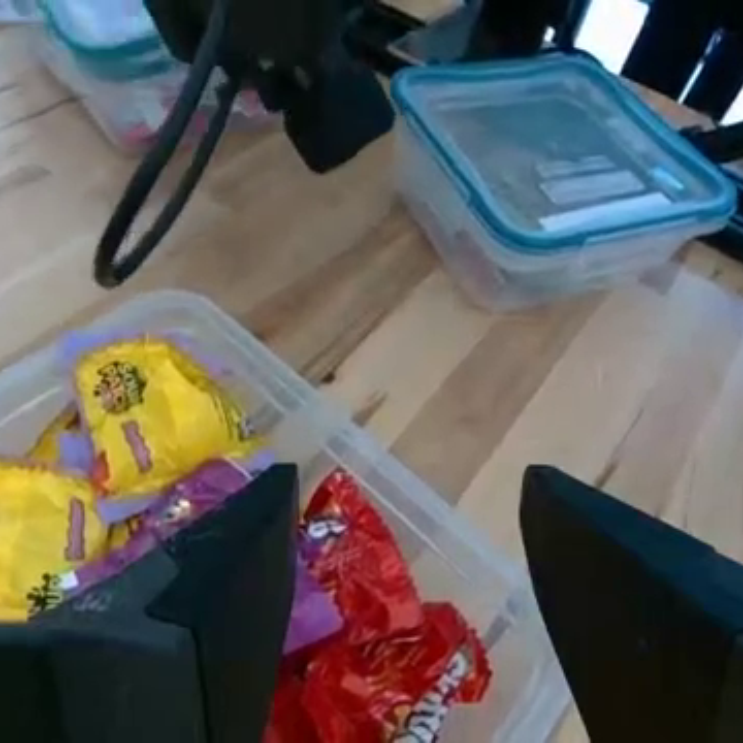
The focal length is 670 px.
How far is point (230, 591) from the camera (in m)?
0.070
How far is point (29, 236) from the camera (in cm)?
43.4
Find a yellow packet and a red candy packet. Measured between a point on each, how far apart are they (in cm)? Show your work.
Yellow packet: pixel (1, 529), depth ≈ 24.8 cm
Red candy packet: pixel (349, 545), depth ≈ 26.0 cm
Offset across the image ≈ 13.1 cm
Depth offset = 26.0 - 24.8 = 1.2 cm
Total distance = √(offset across the image² + depth offset²) = √(13.1² + 1.2²) = 13.2 cm
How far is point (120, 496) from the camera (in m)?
0.271
